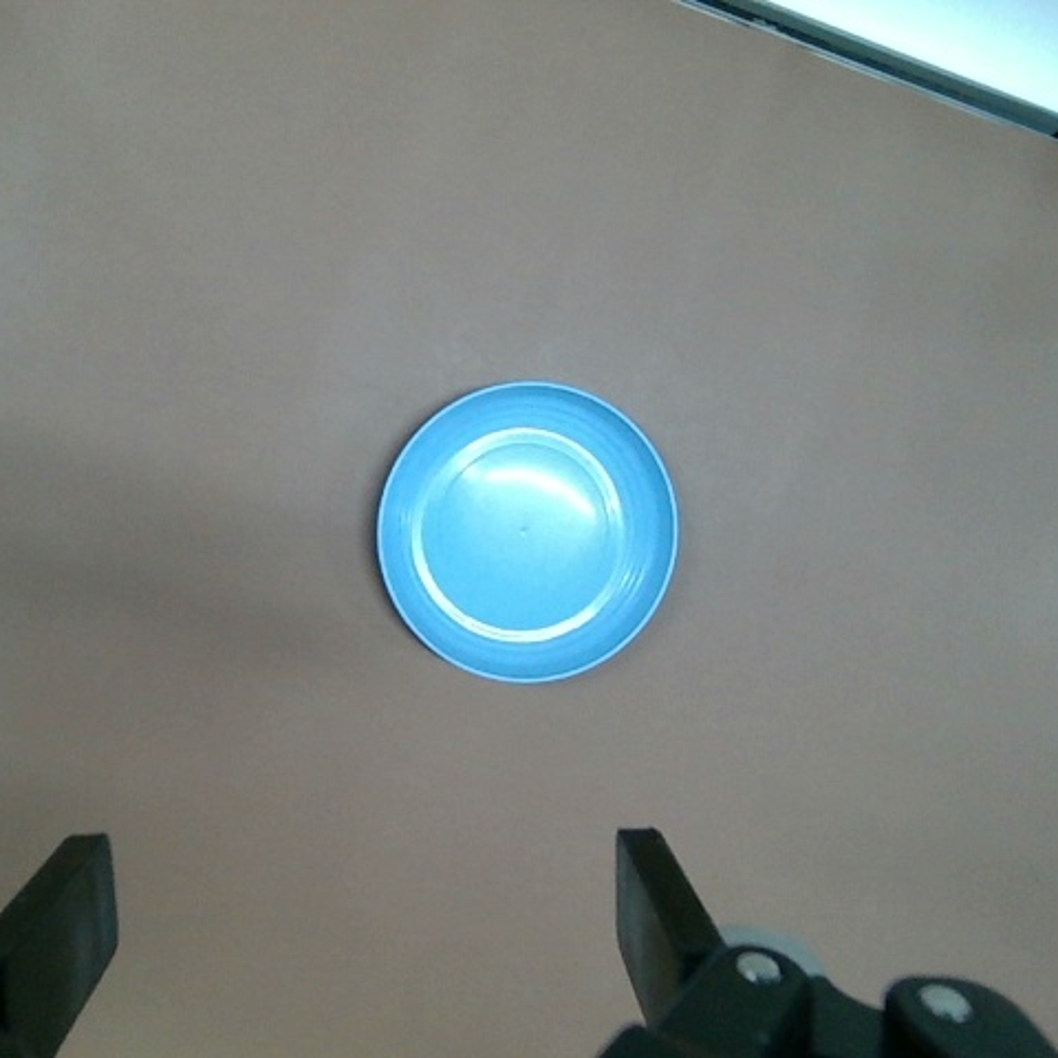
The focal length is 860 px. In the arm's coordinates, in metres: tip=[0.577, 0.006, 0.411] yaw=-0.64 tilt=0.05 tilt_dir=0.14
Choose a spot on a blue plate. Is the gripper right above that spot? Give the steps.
Blue plate: at (530, 512)
Spot straight below the gripper: (380, 575)
Offset right in the image: about 0.100 m
Offset up in the image: about 0.038 m
Image right, in the arm's axes = (cos(yaw), sin(yaw)) = (cos(-0.64), sin(-0.64)) = (0.802, -0.597)
Image up, in the arm's axes = (-sin(yaw), cos(yaw)) = (0.597, 0.802)
Move = offset right * image right + offset up * image up = 0.100 * (0.802, -0.597) + 0.038 * (0.597, 0.802) = (0.103, -0.029) m
Target = tip + move = (0.577, 0.006) + (0.103, -0.029) = (0.680, -0.023) m
Distance to move = sqrt(0.103^2 + (-0.029)^2) = 0.107 m
Lined up (within 0.02 m)? 0.107 >= 0.02, so no
